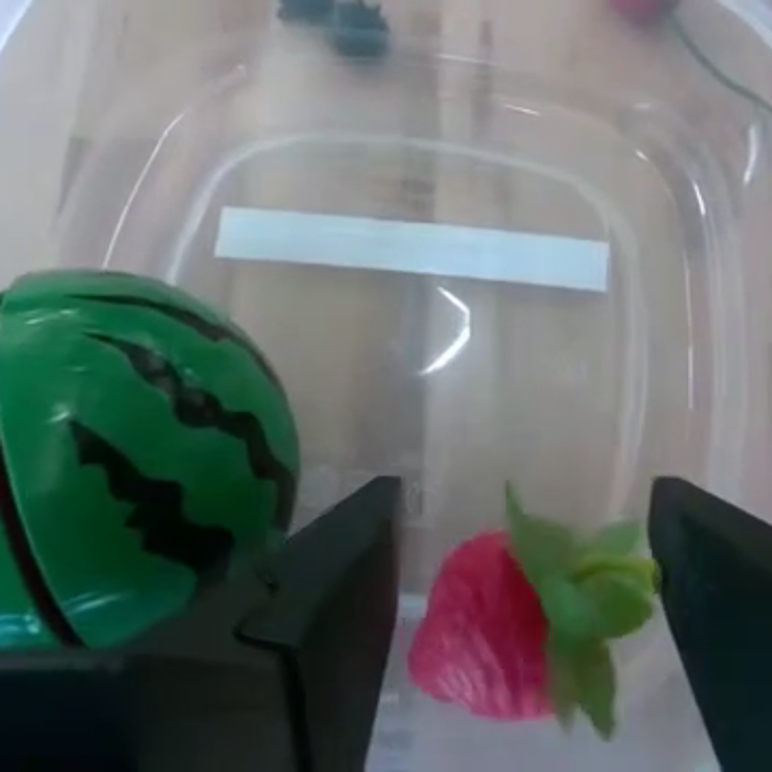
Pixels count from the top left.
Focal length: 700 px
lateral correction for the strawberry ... 4 millimetres left.
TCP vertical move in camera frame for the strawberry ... Down.
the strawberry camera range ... 112 millimetres.
